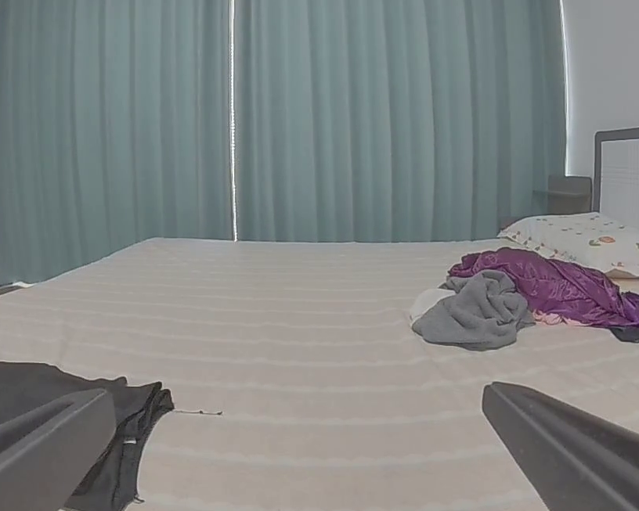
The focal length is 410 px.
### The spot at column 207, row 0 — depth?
175.1 cm.

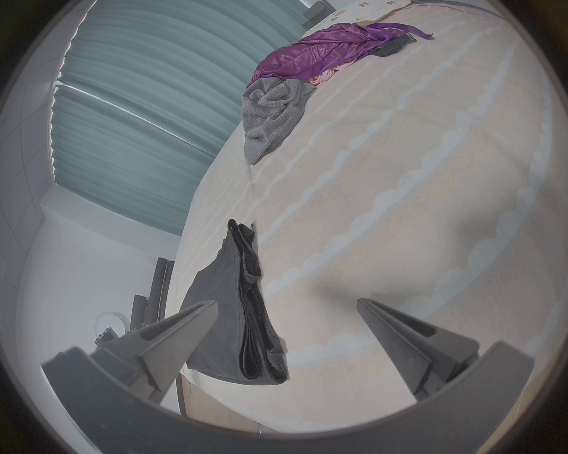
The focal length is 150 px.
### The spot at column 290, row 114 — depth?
25.9 cm.

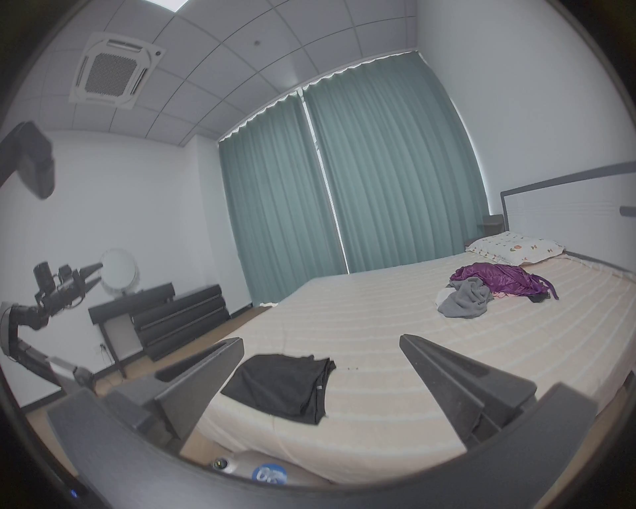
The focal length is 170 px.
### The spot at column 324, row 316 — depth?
84.2 cm.

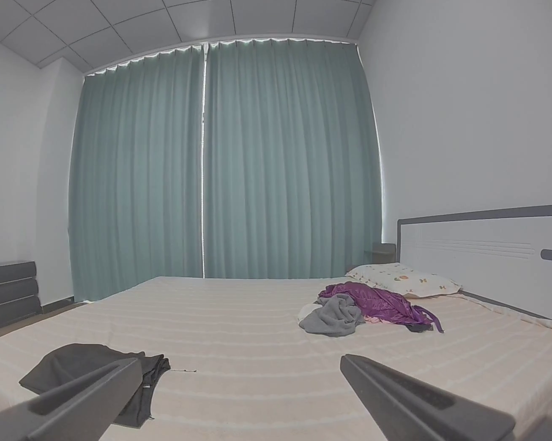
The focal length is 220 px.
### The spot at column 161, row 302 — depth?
92.0 cm.

